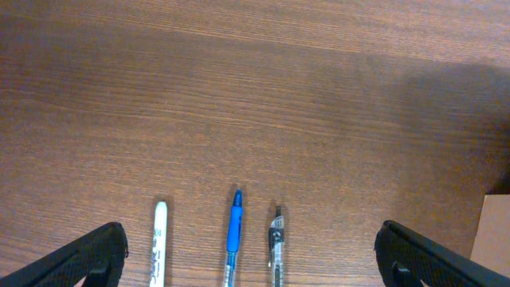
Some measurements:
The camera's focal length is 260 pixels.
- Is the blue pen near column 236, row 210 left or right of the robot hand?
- Left
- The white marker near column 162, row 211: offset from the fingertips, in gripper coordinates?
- Left by 88 millimetres, down by 92 millimetres and forward by 120 millimetres
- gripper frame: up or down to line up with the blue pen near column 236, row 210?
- Down
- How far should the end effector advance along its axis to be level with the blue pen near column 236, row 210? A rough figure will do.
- Approx. 121 millimetres
